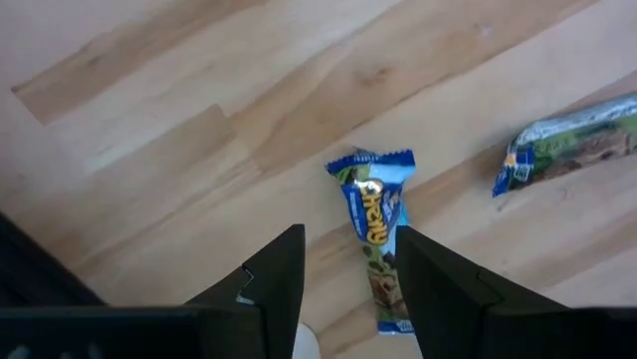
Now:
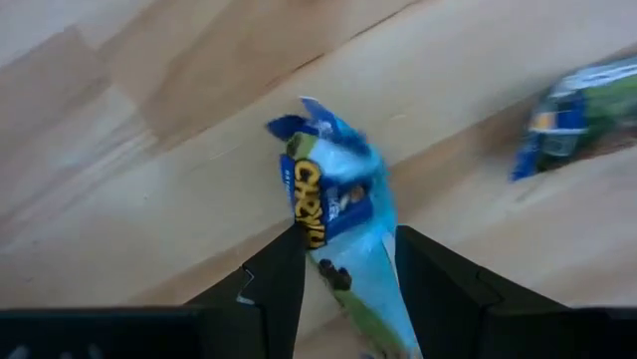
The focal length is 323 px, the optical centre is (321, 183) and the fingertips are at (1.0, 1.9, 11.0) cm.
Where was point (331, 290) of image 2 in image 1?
[368, 277]
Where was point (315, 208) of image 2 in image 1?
[378, 213]
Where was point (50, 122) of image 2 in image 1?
[191, 163]
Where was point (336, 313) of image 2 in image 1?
[370, 296]
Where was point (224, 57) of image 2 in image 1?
[309, 120]
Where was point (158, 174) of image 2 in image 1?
[258, 196]
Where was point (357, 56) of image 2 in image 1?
[394, 117]
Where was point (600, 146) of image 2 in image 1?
[546, 174]
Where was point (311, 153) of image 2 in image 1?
[370, 174]
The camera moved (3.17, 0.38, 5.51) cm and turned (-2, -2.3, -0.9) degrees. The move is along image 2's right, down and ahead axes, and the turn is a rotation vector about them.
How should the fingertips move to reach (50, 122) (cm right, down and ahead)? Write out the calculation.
Same point in image 1: (191, 163)
Lens distortion: small
Without the rotation = (191, 163) rotated by (2, 2.3, 0.9) degrees = (206, 150)
Parallax in x = 206 - 50 = 156 px
Pixels from centre = 206 - 321 = -115 px
Depth = (focal length * move right - pixels from centre * move ahead) / parallax = (323 * 3.17 - (-115) * 5.51) / 156 = (1023.91 - (-633.65)) / 156 = 1657.56 / 156 = 10.6 cm
Right of the camera = (x - centre x) * depth / focal length = (50 - 321) * 10.6 / 323 = -8.9 cm
Down from the camera = (y - centre y) * depth / focal length = (122 - 183) * 10.6 / 323 = -2.0 cm
From the fingertips = (right, down, depth) - fingertips = (-8.9, -2.0, 10.6) - (1.0, 1.9, 11.0) = (-9.9, -3.9, -0.4) cm
If I closed now, would that point be between the fingertips? no
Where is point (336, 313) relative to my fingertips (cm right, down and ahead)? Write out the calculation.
Same point in image 1: (370, 296)
Lens distortion: small
Without the rotation = (370, 296) rotated by (2, 2.3, 0.9) degrees = (381, 285)
Parallax in x = 381 - 336 = 45 px
Pixels from centre = 381 - 321 = 60 px
Depth = (focal length * move right - pixels from centre * move ahead) / parallax = (323 * 3.17 - 60 * 5.51) / 45 = (1023.91 - 330.6) / 45 = 693.31 / 45 = 15.4 cm
Right of the camera = (x - centre x) * depth / focal length = (336 - 321) * 15.4 / 323 = 0.7 cm
Down from the camera = (y - centre y) * depth / focal length = (313 - 183) * 15.4 / 323 = 6.2 cm
From the fingertips = (right, down, depth) - fingertips = (0.7, 6.2, 15.4) - (1.0, 1.9, 11.0) = (-0.3, 4.3, 4.4) cm
If I closed now, would that point be between the fingertips? no
